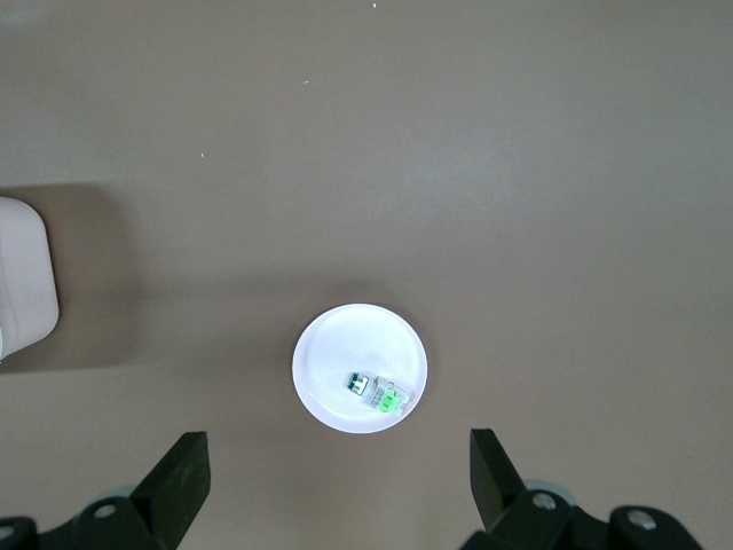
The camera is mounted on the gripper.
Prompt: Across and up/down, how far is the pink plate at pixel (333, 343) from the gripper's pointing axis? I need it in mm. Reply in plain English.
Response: The alignment correction needed for the pink plate at pixel (333, 343) in the tool frame is 33 mm to the left and 81 mm down.

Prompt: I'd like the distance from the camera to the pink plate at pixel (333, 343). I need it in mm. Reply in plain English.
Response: From where the picture was taken, the pink plate is about 605 mm away.

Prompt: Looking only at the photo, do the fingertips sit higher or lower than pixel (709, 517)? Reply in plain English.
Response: The fingertips are higher in the photo.

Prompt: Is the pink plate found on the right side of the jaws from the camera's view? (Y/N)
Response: N

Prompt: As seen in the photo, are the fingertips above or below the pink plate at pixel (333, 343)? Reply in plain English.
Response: The fingertips appear below the pink plate at pixel (333, 343) in the photo.

